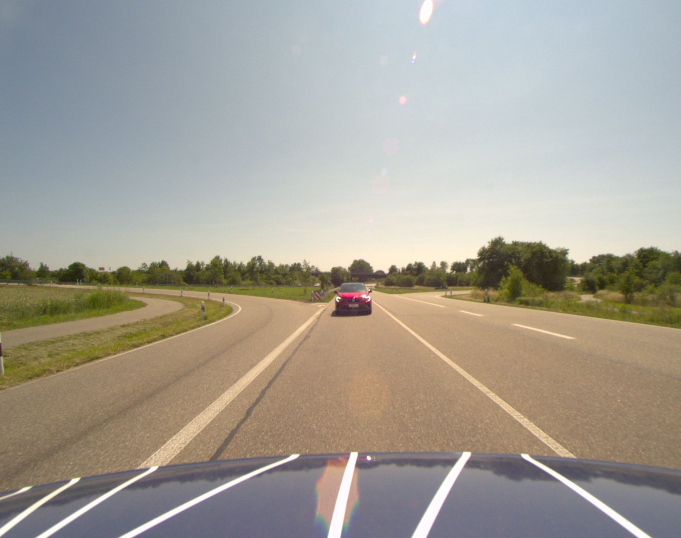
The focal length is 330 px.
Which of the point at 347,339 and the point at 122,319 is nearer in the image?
the point at 347,339

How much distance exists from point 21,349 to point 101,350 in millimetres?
1773

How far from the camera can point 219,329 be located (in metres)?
13.5

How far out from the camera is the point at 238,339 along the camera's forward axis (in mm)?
10676

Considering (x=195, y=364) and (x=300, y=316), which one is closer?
(x=195, y=364)

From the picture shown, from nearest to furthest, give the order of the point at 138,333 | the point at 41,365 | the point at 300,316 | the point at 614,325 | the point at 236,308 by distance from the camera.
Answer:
the point at 41,365 < the point at 614,325 < the point at 138,333 < the point at 300,316 < the point at 236,308

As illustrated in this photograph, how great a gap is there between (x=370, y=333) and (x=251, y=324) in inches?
263

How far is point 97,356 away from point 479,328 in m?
11.3

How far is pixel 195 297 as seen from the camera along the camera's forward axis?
40.9 meters

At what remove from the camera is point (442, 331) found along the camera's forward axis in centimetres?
1060

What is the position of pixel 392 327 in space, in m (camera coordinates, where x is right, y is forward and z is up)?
(1.91, 11.85, -2.12)

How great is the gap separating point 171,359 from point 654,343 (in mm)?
11639

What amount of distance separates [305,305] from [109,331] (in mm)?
14764

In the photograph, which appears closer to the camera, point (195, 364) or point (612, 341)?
point (195, 364)

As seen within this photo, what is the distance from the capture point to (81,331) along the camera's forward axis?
44.5ft

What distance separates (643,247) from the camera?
7635cm

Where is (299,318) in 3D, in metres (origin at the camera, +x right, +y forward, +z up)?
(-2.03, 16.68, -2.48)

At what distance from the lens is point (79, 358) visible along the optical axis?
8.75 meters

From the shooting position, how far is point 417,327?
11.9 m

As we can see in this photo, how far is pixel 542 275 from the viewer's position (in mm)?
42389

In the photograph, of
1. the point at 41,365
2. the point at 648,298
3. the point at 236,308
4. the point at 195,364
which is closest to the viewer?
the point at 195,364

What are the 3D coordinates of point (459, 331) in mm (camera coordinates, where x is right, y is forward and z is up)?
(3779, 10320, -2008)

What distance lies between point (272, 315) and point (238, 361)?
11.3m
